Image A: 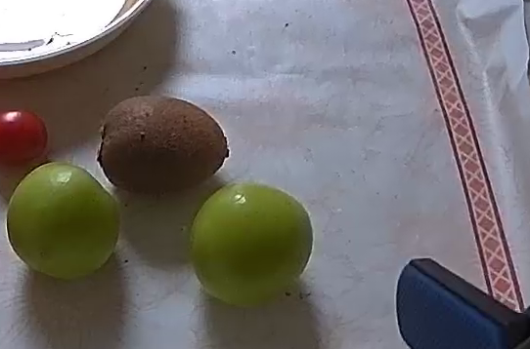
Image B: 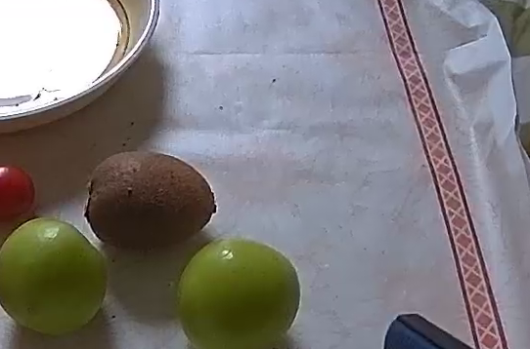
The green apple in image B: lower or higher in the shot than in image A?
lower

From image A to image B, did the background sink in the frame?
yes

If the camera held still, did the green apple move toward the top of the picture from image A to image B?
no

